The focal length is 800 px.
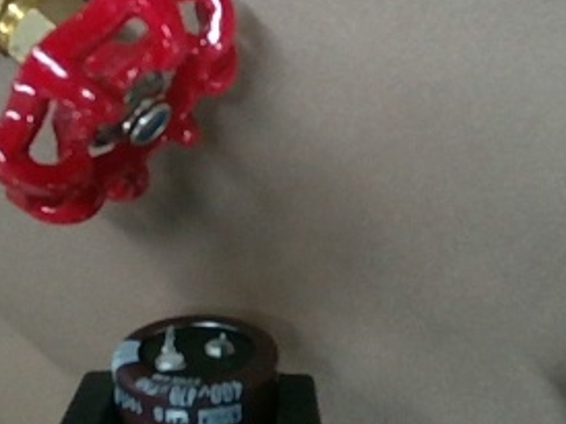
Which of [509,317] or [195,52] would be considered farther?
[509,317]

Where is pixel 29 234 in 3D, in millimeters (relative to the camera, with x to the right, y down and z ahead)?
(-55, 5, 173)

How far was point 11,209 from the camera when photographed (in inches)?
6.76

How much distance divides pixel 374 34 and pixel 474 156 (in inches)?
1.22

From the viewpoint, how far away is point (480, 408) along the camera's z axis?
174 mm

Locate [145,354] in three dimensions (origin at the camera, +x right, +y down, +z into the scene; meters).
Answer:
(-0.025, 0.026, 0.147)

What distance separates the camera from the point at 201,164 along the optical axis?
16.5 cm

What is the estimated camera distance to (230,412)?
0.139m

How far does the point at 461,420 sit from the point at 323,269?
0.044m

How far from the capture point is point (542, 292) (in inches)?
6.52

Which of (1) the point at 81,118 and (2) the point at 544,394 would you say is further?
(2) the point at 544,394

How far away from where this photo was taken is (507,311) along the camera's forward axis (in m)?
0.167

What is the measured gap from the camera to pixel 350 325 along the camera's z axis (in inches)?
6.75

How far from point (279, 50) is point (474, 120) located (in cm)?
4.0

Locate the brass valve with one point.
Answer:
[44, 32]

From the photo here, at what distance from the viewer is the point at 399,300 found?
0.169m

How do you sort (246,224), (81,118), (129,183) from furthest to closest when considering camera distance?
(246,224), (129,183), (81,118)
